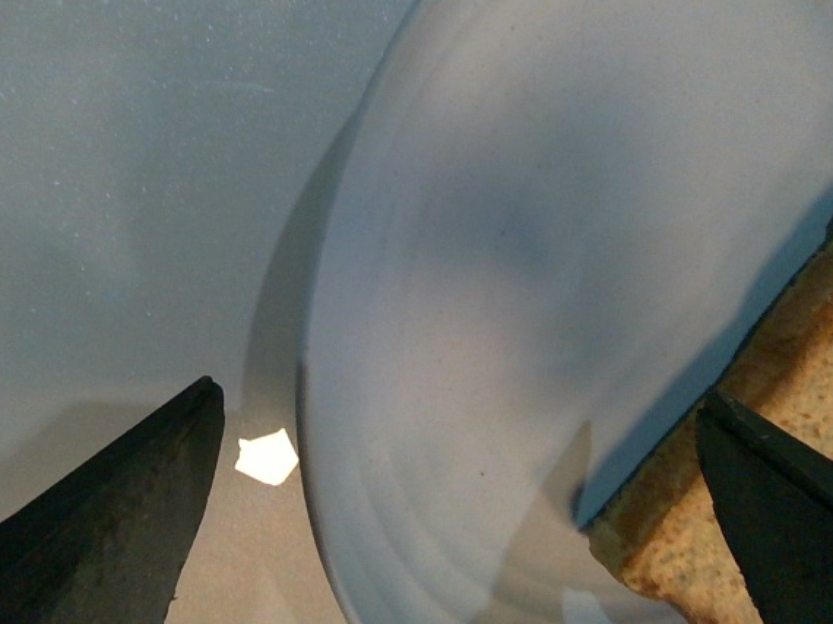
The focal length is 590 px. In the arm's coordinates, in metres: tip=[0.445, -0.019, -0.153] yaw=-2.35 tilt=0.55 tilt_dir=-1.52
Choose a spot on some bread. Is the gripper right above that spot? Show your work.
Bread: at (800, 368)
Going straight down, the gripper lands at: (415, 379)
Offset right in the picture ≈ 0.080 m
Offset up in the picture ≈ 0.002 m
Picture right, in the arm's axes = (cos(yaw), sin(yaw)) = (cos(-2.35), sin(-2.35)) = (-0.703, -0.711)
Picture up, in the arm's axes = (-sin(yaw), cos(yaw)) = (0.711, -0.703)
Move = offset right * picture right + offset up * picture up = 0.080 * (-0.703, -0.711) + 0.002 * (0.711, -0.703) = (-0.055, -0.058) m
Target = tip + move = (0.445, -0.019) + (-0.055, -0.058) = (0.390, -0.077) m
Length of the move = sqrt((-0.055)^2 + (-0.058)^2) = 0.080 m
Lined up (within 0.02 m)? 0.080 >= 0.02, so no
